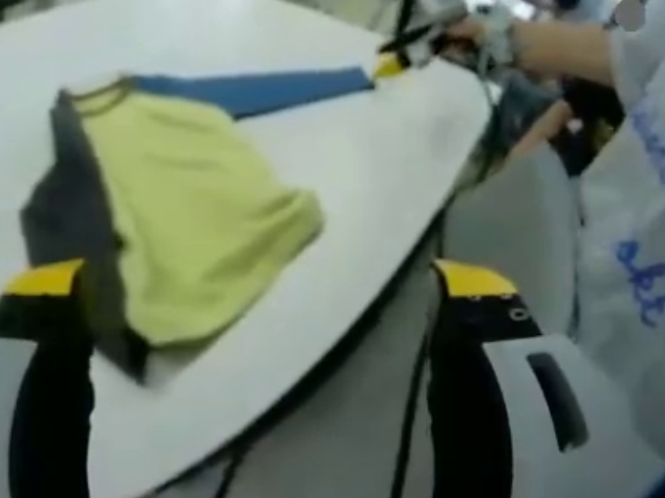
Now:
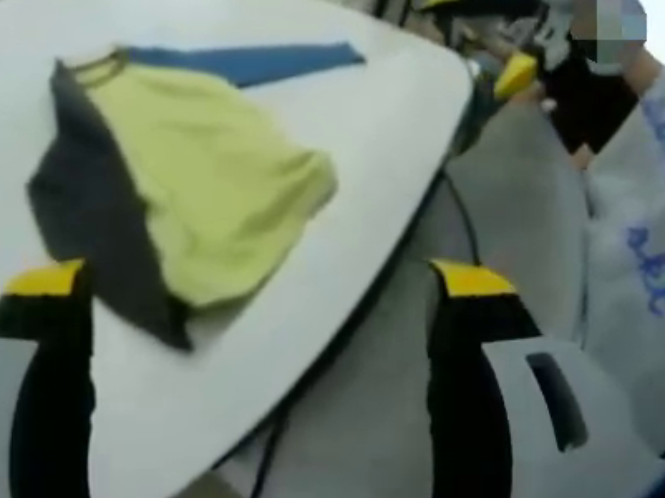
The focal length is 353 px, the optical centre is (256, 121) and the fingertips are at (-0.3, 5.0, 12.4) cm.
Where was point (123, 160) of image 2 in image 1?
[106, 194]
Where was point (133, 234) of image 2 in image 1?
[105, 269]
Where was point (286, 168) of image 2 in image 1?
[266, 209]
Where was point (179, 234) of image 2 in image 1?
[145, 274]
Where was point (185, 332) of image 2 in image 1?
[145, 366]
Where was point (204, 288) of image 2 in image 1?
[167, 326]
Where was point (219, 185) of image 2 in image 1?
[198, 223]
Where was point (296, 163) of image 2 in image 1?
[277, 204]
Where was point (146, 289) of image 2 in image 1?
[110, 323]
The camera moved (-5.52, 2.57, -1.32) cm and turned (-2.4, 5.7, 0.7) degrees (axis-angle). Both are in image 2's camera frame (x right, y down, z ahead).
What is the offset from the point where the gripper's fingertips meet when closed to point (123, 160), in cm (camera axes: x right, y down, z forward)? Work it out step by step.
Match in image 1: (106, 194)
Lens distortion: too large to triangulate
Depth ≈ 34.0 cm
Right of the camera ≈ -13.5 cm
Down from the camera ≈ 3.9 cm
Offset = (right, down, depth) - fingertips = (-13.5, 3.9, 34.0) - (-0.3, 5.0, 12.4) = (-13.2, -1.1, 21.6) cm
If I closed now, would that point be between the fingertips? no
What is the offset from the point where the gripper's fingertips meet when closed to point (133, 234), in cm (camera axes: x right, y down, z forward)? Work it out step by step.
Match in image 1: (105, 269)
Lens distortion: too large to triangulate
Depth ≈ 27.6 cm
Right of the camera ≈ -10.4 cm
Down from the camera ≈ 9.6 cm
Offset = (right, down, depth) - fingertips = (-10.4, 9.6, 27.6) - (-0.3, 5.0, 12.4) = (-10.1, 4.6, 15.2) cm
If I closed now, would that point be between the fingertips? no
